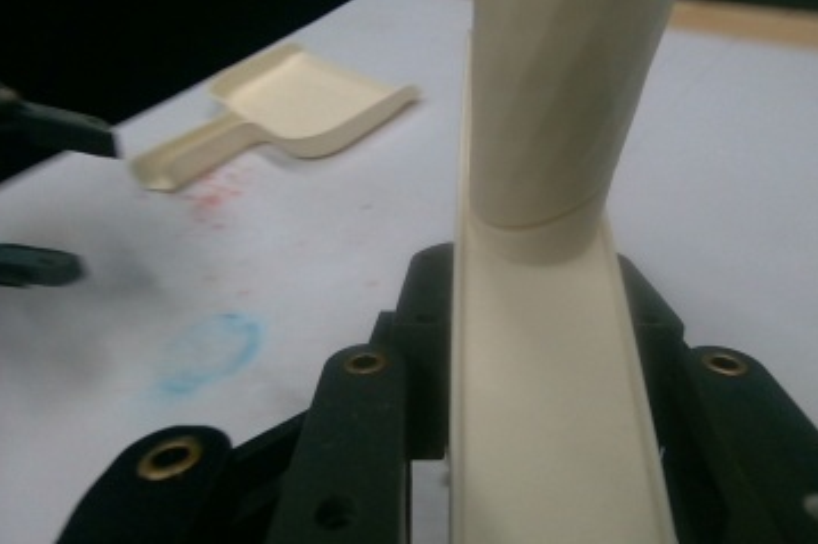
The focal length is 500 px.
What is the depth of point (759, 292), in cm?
21.5
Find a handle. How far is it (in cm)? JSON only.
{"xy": [165, 169], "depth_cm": 34.1}
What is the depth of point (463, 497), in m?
0.065
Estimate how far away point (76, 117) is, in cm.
25.9
